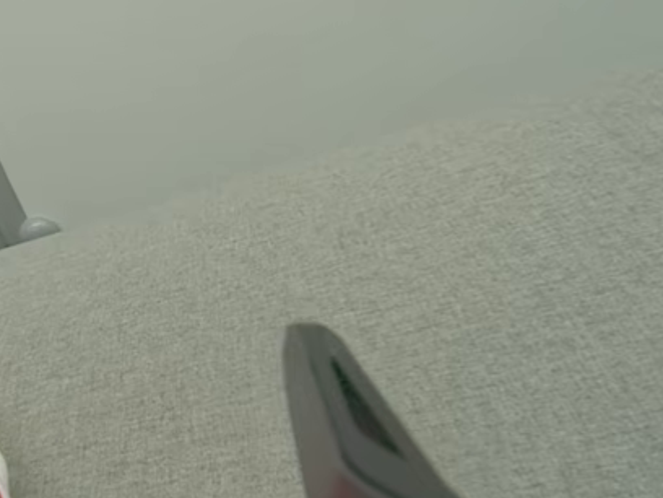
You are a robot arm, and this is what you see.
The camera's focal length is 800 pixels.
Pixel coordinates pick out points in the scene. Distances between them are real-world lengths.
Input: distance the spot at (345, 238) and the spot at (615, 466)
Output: 14.2 centimeters
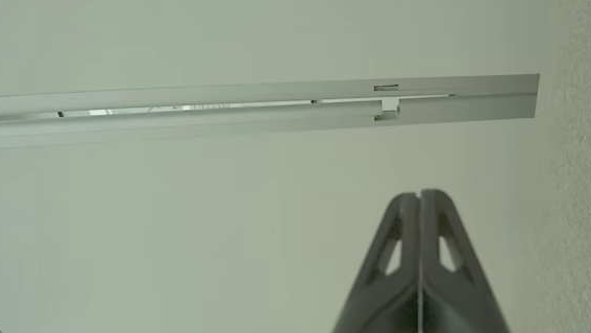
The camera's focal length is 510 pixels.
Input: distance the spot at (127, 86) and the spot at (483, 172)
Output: 55.0 centimeters
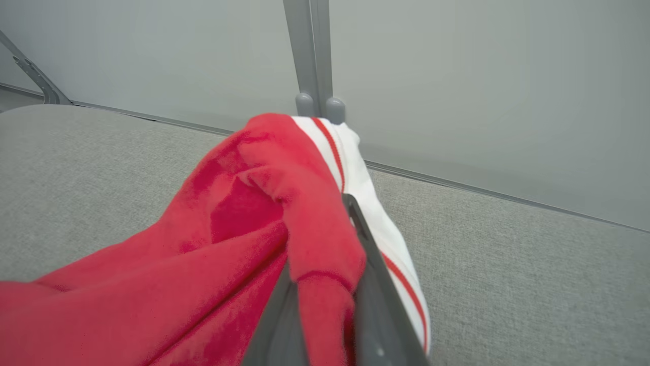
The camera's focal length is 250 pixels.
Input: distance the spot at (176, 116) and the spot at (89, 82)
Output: 29.1 centimeters
